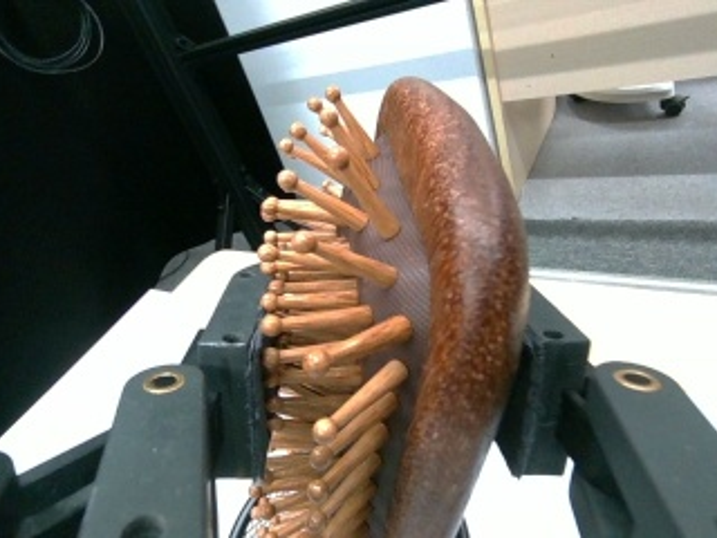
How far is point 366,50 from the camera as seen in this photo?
132.3 cm

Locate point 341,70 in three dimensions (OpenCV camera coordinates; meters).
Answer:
(-0.050, -0.571, 1.397)

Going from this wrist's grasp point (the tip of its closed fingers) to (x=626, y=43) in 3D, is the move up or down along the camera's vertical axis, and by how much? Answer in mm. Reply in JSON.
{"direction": "up", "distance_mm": 499}

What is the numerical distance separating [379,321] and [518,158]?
1475 mm

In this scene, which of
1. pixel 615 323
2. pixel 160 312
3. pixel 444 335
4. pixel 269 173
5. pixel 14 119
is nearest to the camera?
pixel 444 335

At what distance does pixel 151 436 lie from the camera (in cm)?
6.1

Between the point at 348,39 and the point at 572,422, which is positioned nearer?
the point at 572,422

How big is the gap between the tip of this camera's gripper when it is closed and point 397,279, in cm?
2.9

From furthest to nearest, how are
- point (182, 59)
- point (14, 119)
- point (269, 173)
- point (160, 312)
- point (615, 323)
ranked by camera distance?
point (269, 173) > point (182, 59) > point (14, 119) > point (160, 312) > point (615, 323)

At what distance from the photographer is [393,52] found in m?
1.30

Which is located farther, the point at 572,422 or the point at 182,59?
the point at 182,59

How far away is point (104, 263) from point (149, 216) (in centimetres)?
19.2

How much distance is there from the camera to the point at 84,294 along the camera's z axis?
1296mm

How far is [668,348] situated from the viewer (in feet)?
1.03

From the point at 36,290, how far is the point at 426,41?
1176mm

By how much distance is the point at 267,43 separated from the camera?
3.617 feet

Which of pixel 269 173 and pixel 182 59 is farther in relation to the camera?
pixel 269 173

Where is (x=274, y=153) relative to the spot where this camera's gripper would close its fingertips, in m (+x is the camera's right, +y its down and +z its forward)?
(-0.245, -0.338, 1.272)

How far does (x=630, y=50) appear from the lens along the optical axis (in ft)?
3.61

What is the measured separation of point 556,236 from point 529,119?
416 millimetres

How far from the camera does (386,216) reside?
0.287ft

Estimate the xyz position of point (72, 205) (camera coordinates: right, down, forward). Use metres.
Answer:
(-0.756, -0.169, 1.240)

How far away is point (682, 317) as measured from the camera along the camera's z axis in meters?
0.33

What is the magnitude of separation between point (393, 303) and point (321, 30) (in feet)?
3.50

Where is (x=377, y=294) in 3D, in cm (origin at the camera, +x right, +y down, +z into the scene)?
(0.3, 0.5, 8.9)

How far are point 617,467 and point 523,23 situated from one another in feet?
4.20

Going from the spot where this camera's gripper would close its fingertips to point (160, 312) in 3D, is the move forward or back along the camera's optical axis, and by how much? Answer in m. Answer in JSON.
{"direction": "forward", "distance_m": 0.381}
